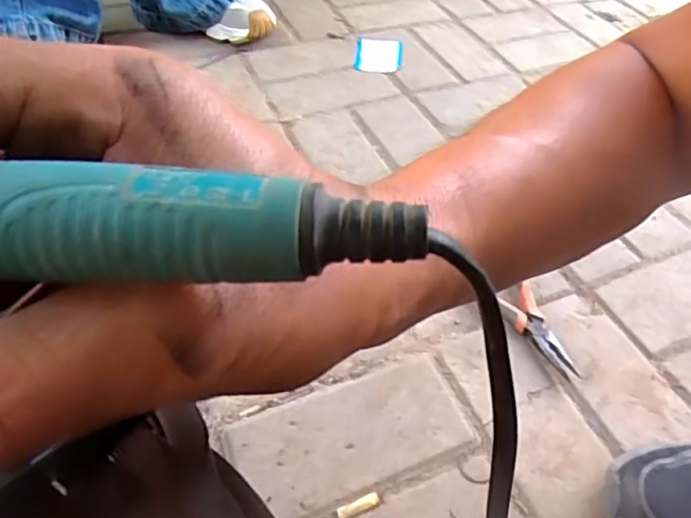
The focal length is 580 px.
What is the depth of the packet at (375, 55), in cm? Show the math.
Edges: (355, 55), (402, 55)
Real span ≈ 7.9 cm
Span in pixels = 402 - 355 = 47 px
Distance = focal length * real span / span in pixels = 580 * 7.9 / 47 = 97.5 cm
